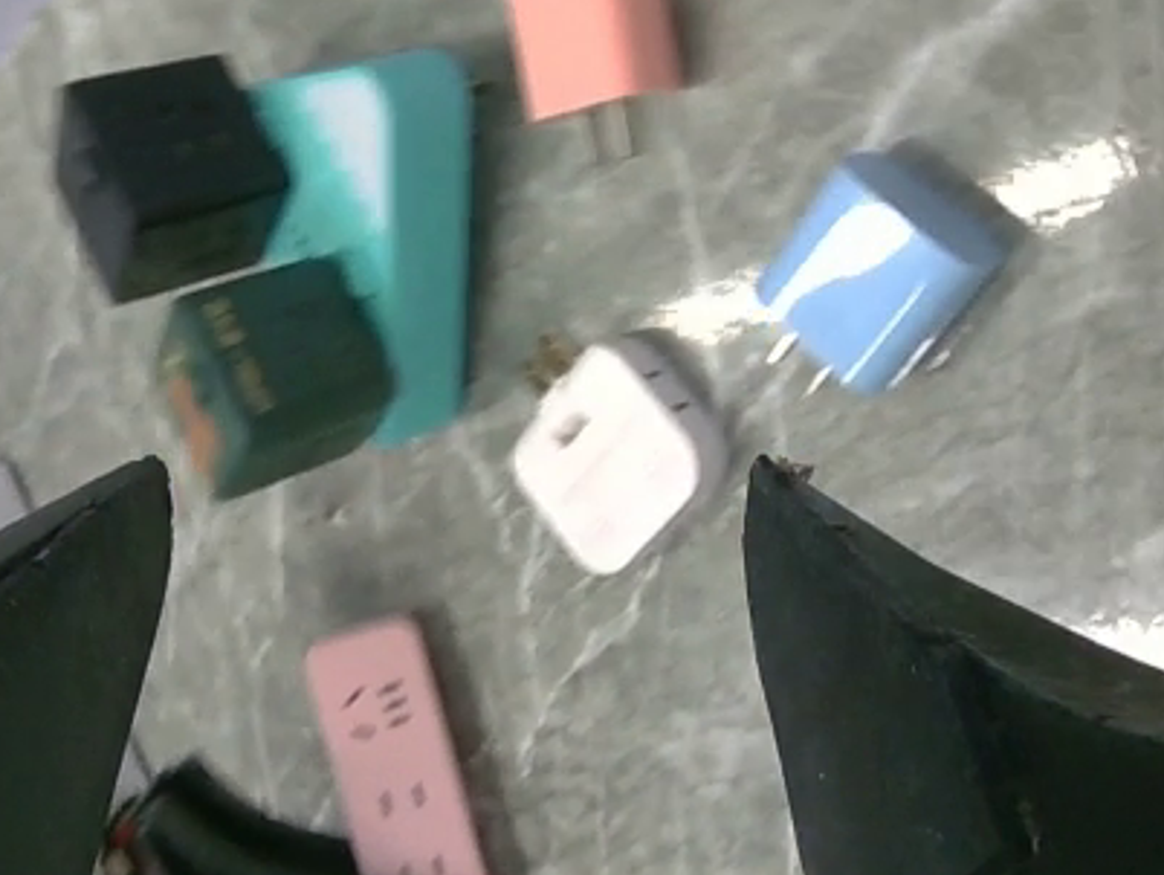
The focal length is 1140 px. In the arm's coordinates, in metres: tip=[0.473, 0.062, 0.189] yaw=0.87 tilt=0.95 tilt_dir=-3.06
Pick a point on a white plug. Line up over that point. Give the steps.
White plug: at (615, 450)
Going straight down, the gripper lands at: (964, 303)
Gap right in the image ≈ -0.102 m
Gap up in the image ≈ -0.061 m
Image right, in the arm's axes = (cos(yaw), sin(yaw)) = (cos(0.87), sin(0.87)) = (0.645, 0.764)
Image up, in the arm's axes = (-sin(yaw), cos(yaw)) = (-0.764, 0.645)
Move = gap right × image right + gap up × image up = -0.102 × (0.645, 0.764) + (-0.061) × (-0.764, 0.645) = (-0.019, -0.117) m
Target = tip + move = (0.473, 0.062) + (-0.019, -0.117) = (0.454, -0.055) m
Length of the move = √((-0.019)² + (-0.117)²) = 0.119 m
Lined up already (within 0.02 m)? 0.119 ≥ 0.02, so no
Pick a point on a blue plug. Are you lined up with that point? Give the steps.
Blue plug: at (884, 265)
Going straight down, the gripper lands at: (964, 303)
Gap right in the image ≈ -0.017 m
Gap up in the image ≈ 0.008 m
Image right, in the arm's axes = (cos(yaw), sin(yaw)) = (cos(0.87), sin(0.87)) = (0.645, 0.764)
Image up, in the arm's axes = (-sin(yaw), cos(yaw)) = (-0.764, 0.645)
Move = gap right × image right + gap up × image up = -0.017 × (0.645, 0.764) + 0.008 × (-0.764, 0.645) = (-0.017, -0.008) m
Target = tip + move = (0.473, 0.062) + (-0.017, -0.008) = (0.456, 0.054) m
Length of the move = √((-0.017)² + (-0.008)²) = 0.019 m
Lined up (within 0.02 m)? 0.019 < 0.02, so yes
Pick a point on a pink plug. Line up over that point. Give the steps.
Pink plug: at (592, 33)
Going straight down, the gripper lands at: (964, 303)
Gap right in the image ≈ -0.105 m
Gap up in the image ≈ 0.061 m
Image right, in the arm's axes = (cos(yaw), sin(yaw)) = (cos(0.87), sin(0.87)) = (0.645, 0.764)
Image up, in the arm's axes = (-sin(yaw), cos(yaw)) = (-0.764, 0.645)
Move = gap right × image right + gap up × image up = -0.105 × (0.645, 0.764) + 0.061 × (-0.764, 0.645) = (-0.114, -0.041) m
Target = tip + move = (0.473, 0.062) + (-0.114, -0.041) = (0.359, 0.021) m
Length of the move = √((-0.114)² + (-0.041)²) = 0.121 m
Lined up already (within 0.02 m)? 0.121 ≥ 0.02, so no
